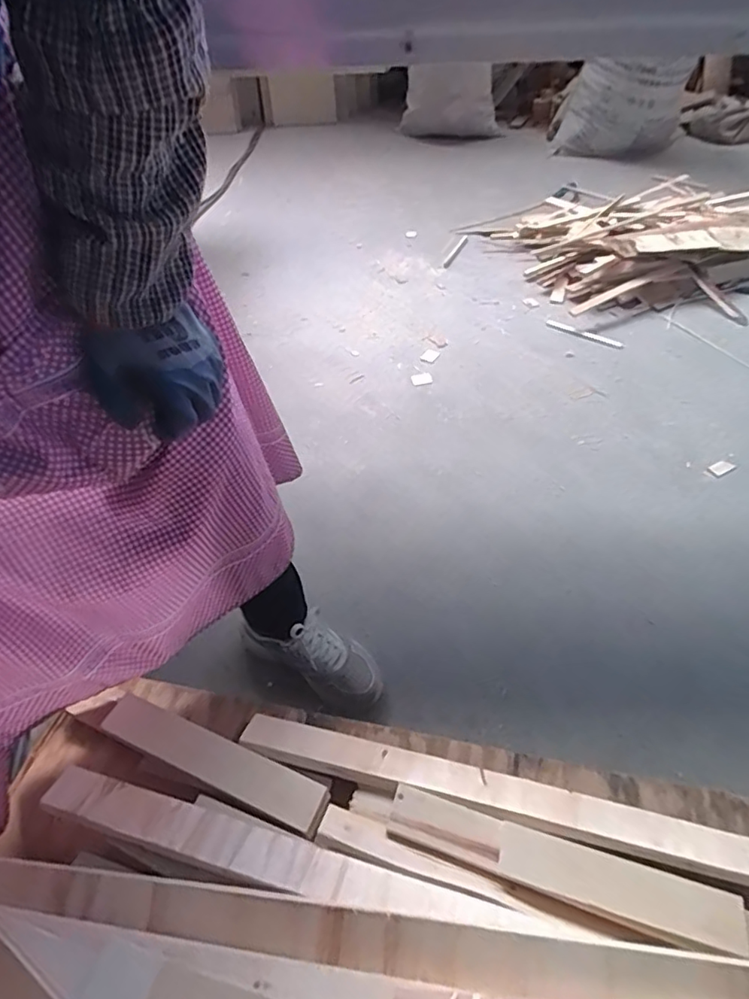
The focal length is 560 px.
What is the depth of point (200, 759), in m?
0.644
